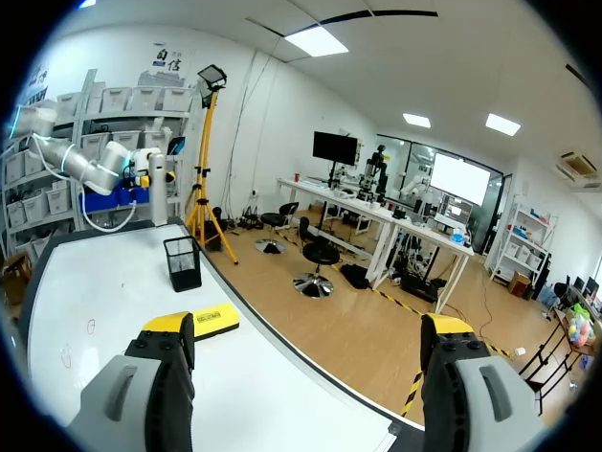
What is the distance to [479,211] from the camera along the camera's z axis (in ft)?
12.98

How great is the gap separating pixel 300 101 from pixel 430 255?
11.110 ft

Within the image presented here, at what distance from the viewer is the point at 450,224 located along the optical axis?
152.9 cm

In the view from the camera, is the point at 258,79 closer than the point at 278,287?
No

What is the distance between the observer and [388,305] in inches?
64.72

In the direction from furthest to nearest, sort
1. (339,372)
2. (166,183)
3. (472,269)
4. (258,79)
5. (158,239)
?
(472,269)
(258,79)
(339,372)
(158,239)
(166,183)

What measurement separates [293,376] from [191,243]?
36.2 centimetres

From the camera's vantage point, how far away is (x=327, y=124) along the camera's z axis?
147.58 inches

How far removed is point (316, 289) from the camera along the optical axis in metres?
1.74

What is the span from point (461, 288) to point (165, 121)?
14.070 feet

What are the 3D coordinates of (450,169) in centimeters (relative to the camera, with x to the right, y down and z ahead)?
(144.4, -55.5, 151.5)

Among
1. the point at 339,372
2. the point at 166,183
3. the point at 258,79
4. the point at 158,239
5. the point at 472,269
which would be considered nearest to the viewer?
the point at 166,183

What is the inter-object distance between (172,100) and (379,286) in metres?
2.77

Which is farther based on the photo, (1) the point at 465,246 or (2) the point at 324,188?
(2) the point at 324,188

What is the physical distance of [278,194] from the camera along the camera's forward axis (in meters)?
3.05

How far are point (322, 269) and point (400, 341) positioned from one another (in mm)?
1110

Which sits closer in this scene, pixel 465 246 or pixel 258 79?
pixel 465 246

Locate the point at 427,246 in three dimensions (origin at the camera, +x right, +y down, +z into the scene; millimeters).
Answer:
(2284, 365, 3132)

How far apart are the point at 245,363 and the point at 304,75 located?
387.8 centimetres

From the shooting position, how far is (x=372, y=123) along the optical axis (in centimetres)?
500.0

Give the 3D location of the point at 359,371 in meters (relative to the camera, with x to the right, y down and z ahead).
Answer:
(0.355, 0.898, 0.976)

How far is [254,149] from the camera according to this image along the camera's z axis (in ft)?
9.13

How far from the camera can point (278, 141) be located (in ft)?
9.96
